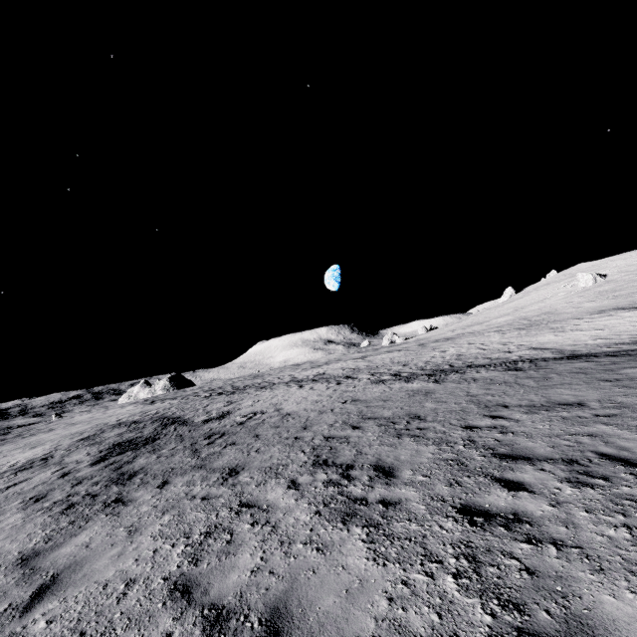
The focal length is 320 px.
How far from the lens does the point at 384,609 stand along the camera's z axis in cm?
322

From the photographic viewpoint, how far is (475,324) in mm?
58250

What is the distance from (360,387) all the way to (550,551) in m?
16.8

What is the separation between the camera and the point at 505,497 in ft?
15.8

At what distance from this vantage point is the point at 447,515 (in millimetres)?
4637

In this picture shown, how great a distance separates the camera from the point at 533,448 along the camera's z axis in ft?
20.7

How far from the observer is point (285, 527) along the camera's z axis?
518cm

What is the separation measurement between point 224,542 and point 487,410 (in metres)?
8.02

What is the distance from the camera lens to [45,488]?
10.6 m

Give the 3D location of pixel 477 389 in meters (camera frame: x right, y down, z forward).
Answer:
(6.39, 2.87, 12.83)

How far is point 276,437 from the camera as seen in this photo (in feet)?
37.4

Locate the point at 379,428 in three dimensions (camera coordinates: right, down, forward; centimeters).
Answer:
(191, 343, 993)

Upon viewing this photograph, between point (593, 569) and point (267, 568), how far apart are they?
3681 millimetres

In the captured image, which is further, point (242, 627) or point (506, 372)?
point (506, 372)

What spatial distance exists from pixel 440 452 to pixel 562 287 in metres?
63.3

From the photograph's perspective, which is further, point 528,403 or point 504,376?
point 504,376

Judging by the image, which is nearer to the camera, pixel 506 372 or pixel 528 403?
pixel 528 403

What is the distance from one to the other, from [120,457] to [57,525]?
258 inches

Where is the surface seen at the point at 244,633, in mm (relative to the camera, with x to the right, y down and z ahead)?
(-760, 3228, 3264)

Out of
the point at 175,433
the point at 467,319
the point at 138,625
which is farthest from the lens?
the point at 467,319

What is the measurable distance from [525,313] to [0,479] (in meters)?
58.0

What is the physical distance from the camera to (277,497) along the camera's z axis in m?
6.38

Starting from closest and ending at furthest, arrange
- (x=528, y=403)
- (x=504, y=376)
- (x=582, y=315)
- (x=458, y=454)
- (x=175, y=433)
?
(x=458, y=454) → (x=528, y=403) → (x=504, y=376) → (x=175, y=433) → (x=582, y=315)
